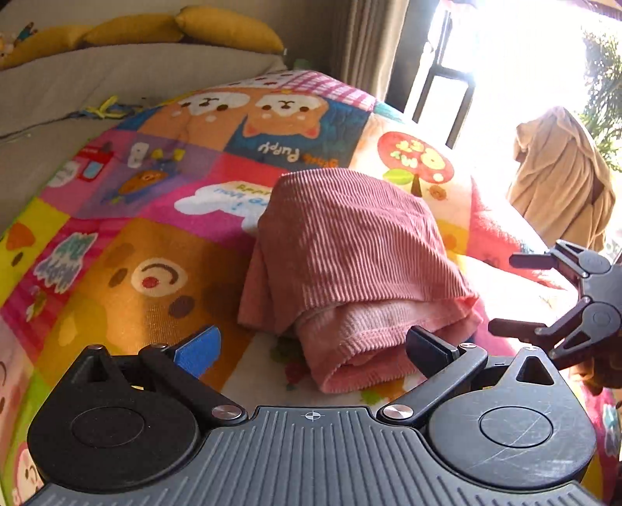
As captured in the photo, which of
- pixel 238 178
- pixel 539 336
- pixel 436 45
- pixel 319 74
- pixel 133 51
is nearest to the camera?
pixel 539 336

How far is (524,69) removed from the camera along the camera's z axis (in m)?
1.596

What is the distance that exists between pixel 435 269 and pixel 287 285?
0.124m

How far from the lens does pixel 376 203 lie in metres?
0.262

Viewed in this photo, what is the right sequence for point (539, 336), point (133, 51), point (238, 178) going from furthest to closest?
1. point (133, 51)
2. point (238, 178)
3. point (539, 336)

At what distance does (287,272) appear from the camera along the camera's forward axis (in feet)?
0.697

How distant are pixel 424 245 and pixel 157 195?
309 millimetres

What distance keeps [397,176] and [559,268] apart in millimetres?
261

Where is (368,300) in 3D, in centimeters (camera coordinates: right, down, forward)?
(4.0, 2.9, 19.8)

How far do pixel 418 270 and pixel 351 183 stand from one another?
104 millimetres

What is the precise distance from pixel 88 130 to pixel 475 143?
2.898 m

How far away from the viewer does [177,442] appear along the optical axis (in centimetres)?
4.7

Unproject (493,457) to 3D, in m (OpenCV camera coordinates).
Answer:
(0.037, 0.040, 0.040)

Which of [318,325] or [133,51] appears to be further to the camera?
[133,51]

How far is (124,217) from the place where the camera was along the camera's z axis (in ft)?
0.955

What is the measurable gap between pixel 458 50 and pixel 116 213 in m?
3.315

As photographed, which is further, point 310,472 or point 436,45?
point 436,45

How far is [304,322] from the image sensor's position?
0.624 ft

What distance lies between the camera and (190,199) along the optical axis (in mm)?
325

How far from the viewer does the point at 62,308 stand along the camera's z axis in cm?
19.7

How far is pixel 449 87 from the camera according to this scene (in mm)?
2434

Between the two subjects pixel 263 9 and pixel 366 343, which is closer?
pixel 366 343

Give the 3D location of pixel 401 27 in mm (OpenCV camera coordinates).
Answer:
(319, -816, 756)
